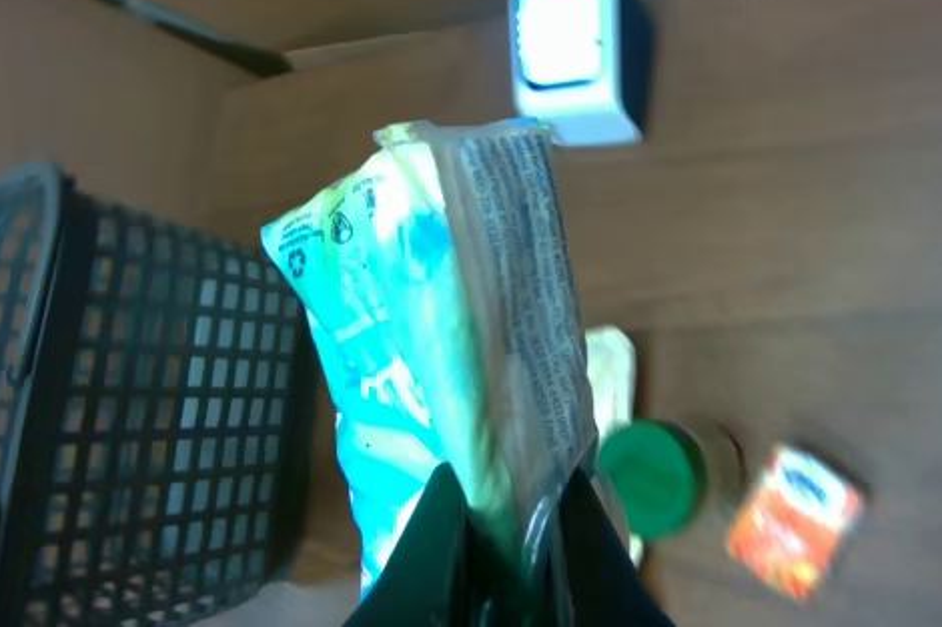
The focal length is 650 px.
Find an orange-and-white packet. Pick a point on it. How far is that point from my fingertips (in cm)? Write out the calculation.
Where the fingertips would meet: at (529, 502), depth ≈ 9.5 cm
Orange-and-white packet: at (802, 507), depth ≈ 36.7 cm
Ahead = object depth − fingertip depth = 36.7 − 9.5 = 27.2 cm
Right of the fingertips ≈ 15.4 cm
Down from the fingertips ≈ 10.4 cm
Distance = √(ahead² + right² + down²) = √(27.2² + 15.4² + 10.4²) = 32.9 cm
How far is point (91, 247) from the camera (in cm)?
50.3
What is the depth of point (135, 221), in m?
0.542
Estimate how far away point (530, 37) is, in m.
0.500
